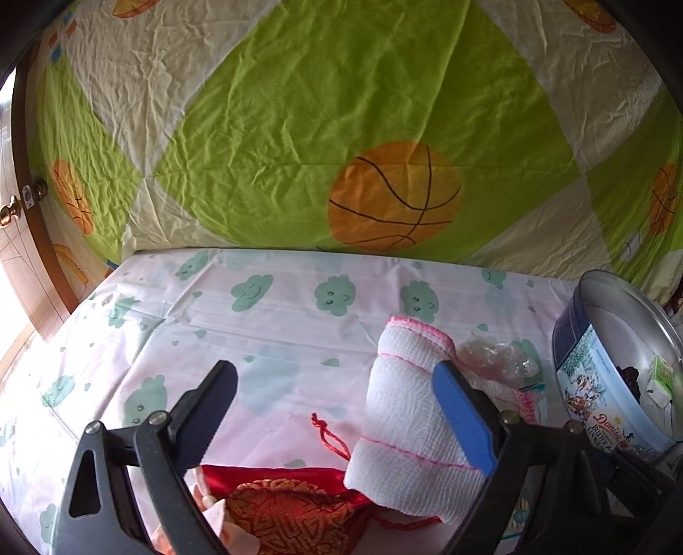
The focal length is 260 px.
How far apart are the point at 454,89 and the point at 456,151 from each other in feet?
0.216

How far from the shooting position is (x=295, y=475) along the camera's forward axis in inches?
4.40

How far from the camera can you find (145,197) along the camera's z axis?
0.916 feet

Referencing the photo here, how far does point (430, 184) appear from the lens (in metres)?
0.242

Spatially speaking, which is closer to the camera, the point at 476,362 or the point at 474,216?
the point at 476,362

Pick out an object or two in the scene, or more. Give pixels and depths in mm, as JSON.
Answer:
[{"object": "white cloth", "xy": [410, 410], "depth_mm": 110}]

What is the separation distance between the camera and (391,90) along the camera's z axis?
182mm

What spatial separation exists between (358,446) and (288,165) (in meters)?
0.254

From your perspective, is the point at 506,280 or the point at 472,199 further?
the point at 506,280

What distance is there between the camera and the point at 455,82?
0.535 feet

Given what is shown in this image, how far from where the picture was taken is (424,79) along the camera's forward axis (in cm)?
16.8

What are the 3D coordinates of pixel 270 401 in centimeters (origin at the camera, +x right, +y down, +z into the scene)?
(-4.8, 8.3, 18.1)

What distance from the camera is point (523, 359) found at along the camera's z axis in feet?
0.653

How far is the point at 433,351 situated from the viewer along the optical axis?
0.448 ft

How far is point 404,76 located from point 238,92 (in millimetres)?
161

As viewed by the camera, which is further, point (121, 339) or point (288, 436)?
point (121, 339)

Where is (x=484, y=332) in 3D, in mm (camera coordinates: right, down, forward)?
(153, 41, 232)

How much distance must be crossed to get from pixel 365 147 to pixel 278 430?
0.836ft
